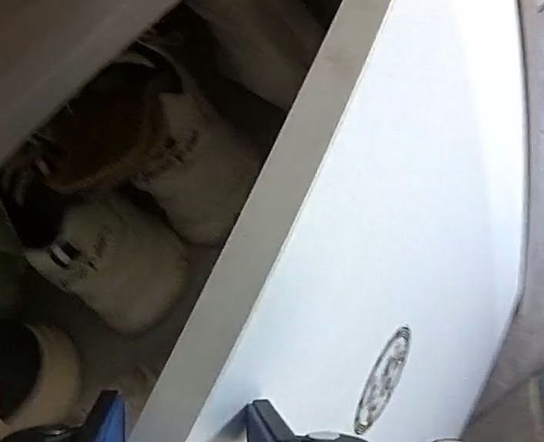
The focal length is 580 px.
[INFO] the spot at pixel (88, 357) distance from lens: 0.409 m.
[INFO] spatial distance the spot at pixel (241, 168) to the spot at pixel (88, 357): 0.181 m.
[INFO] range to the spot at pixel (215, 402): 0.120 m.
[INFO] closer one (the spot at pixel (224, 347), the spot at pixel (241, 168)): The spot at pixel (224, 347).
[INFO] the spot at pixel (364, 16) depth estimate: 0.147 m.
[INFO] the spot at pixel (172, 288) distance from viewpoint: 0.413 m.
